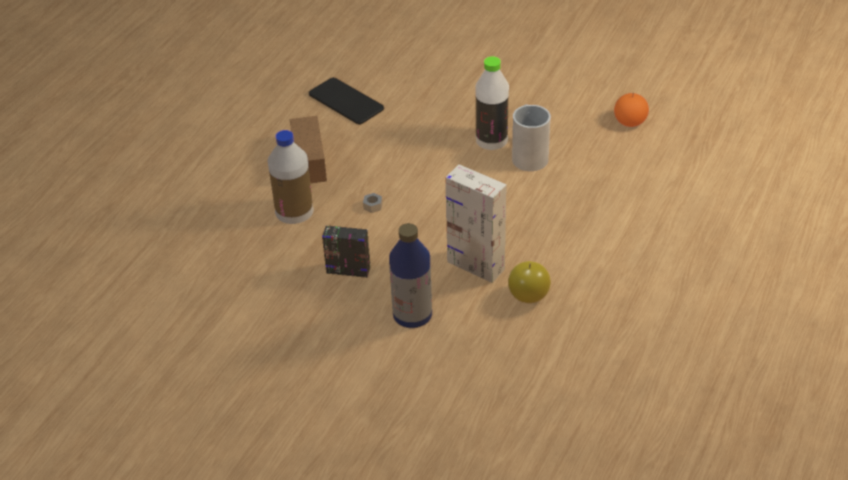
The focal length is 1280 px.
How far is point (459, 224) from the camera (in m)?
2.10
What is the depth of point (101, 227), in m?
2.28
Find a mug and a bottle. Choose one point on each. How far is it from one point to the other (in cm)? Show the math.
Mug: pixel (531, 137), depth: about 229.9 cm
Bottle: pixel (410, 279), depth: about 199.8 cm
Offset in the image plane: about 32.7 cm
Depth offset = 229.9 - 199.8 = 30.1 cm
Straight-line distance = sqrt(offset in the image plane^2 + depth offset^2) = sqrt(32.7^2 + 30.1^2) = 44.4 cm
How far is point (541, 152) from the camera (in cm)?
232.9
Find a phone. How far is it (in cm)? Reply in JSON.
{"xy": [346, 100], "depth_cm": 251.5}
